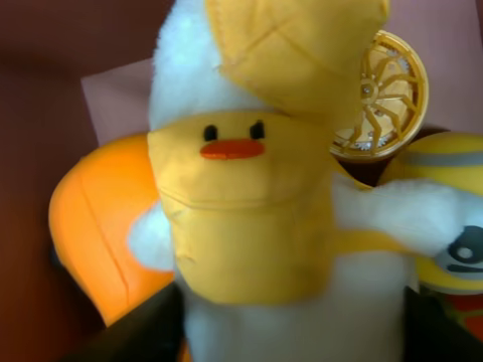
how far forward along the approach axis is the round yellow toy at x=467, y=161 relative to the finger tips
Close to 3.4cm.
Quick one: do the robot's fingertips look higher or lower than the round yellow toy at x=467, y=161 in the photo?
The robot's fingertips are lower in the photo.
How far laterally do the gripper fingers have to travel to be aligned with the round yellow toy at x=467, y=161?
From here, 6.2cm to the right.
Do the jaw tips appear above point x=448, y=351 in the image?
Yes.
